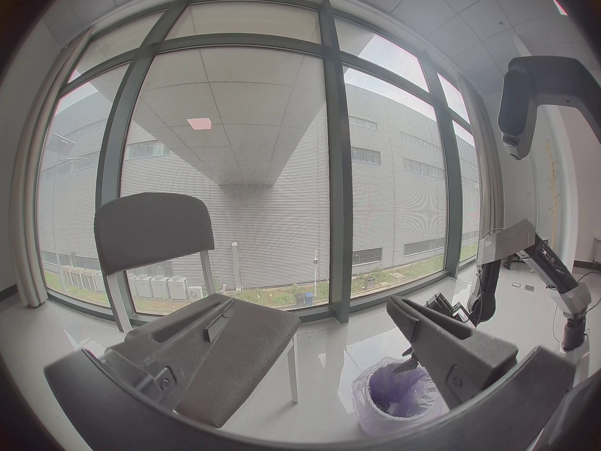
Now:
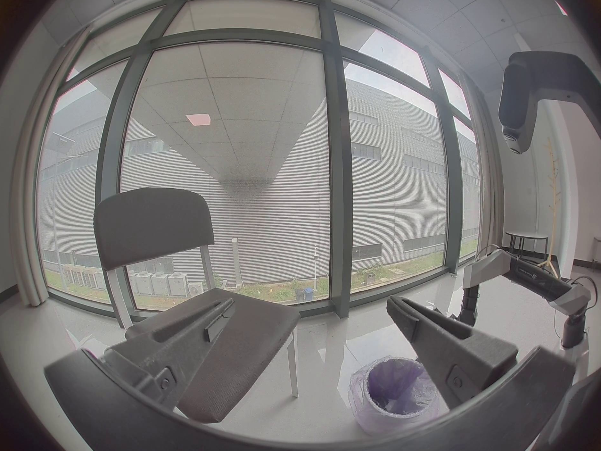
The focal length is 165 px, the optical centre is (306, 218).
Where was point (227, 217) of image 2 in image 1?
[227, 221]
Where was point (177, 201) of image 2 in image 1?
[177, 206]
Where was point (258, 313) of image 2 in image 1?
[257, 318]
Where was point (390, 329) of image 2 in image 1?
[390, 334]
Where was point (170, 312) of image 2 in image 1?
[169, 316]
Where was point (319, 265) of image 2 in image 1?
[319, 269]
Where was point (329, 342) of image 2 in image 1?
[329, 348]
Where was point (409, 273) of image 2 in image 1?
[409, 278]
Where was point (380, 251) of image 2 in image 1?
[380, 255]
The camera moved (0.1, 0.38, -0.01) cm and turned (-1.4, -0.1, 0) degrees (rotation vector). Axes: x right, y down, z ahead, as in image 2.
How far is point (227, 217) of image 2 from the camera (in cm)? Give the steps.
Match in image 1: (227, 221)
Lens distortion: small
With the camera's turn undone = (227, 221) rotated by (1.4, 0.1, 0) degrees = (227, 217)
Shift in x = 227 − 227 = 0 px, too small to triangulate
Depth ≈ 88.6 cm
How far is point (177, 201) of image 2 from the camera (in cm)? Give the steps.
Match in image 1: (177, 206)
Lens distortion: too large to triangulate
Depth ≈ 43.7 cm
